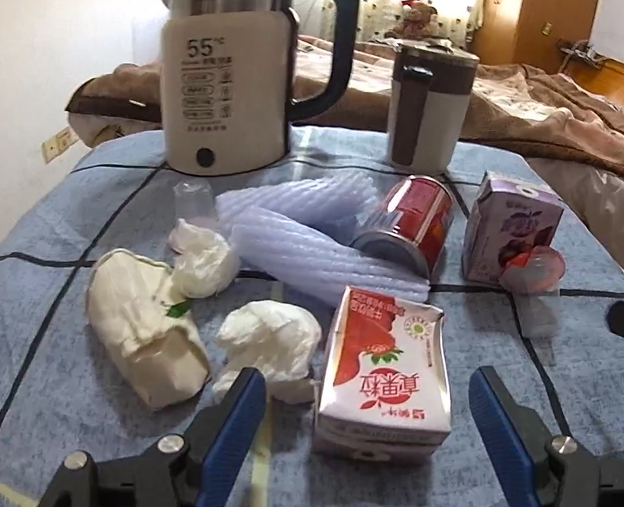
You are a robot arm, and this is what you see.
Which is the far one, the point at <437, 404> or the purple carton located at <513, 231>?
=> purple carton located at <513, 231>
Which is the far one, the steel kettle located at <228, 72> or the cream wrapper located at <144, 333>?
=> steel kettle
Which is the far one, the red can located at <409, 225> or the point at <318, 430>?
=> red can located at <409, 225>
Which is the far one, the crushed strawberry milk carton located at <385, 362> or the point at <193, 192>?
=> point at <193, 192>
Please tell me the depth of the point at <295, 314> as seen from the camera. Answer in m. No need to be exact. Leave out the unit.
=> 0.16
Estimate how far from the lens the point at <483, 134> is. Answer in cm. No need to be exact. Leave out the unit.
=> 66
